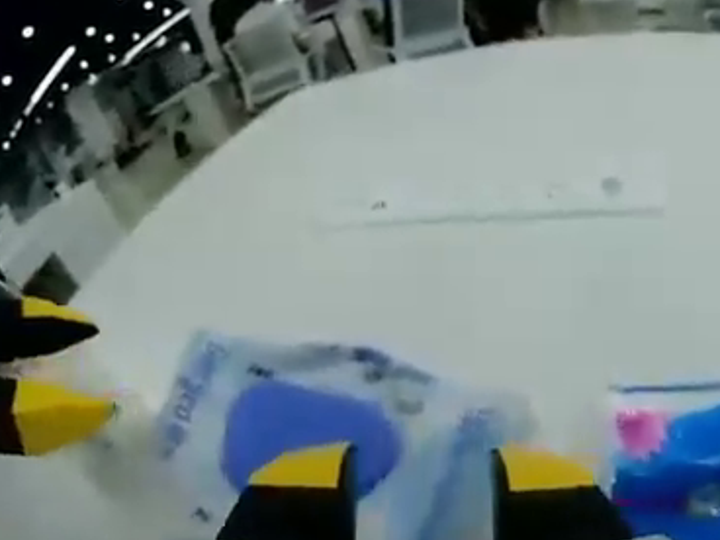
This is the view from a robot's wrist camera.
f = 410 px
Ranking the spot at (x=603, y=374) and the spot at (x=315, y=484) by depth, the farther comes out as the spot at (x=603, y=374).
Ranking the spot at (x=535, y=57) and the spot at (x=292, y=315) by depth, the farther comes out as the spot at (x=535, y=57).
Ranking the spot at (x=225, y=53) and the spot at (x=321, y=298) by depth, the farther comes out as the spot at (x=225, y=53).
The depth of the spot at (x=237, y=314) is 32.5 cm.
The 3D distance between the spot at (x=321, y=298) and the spot at (x=315, y=484) comes to 21.5 cm.
The segment joining the spot at (x=237, y=314) and the spot at (x=292, y=315) has a length of 5.9 cm.
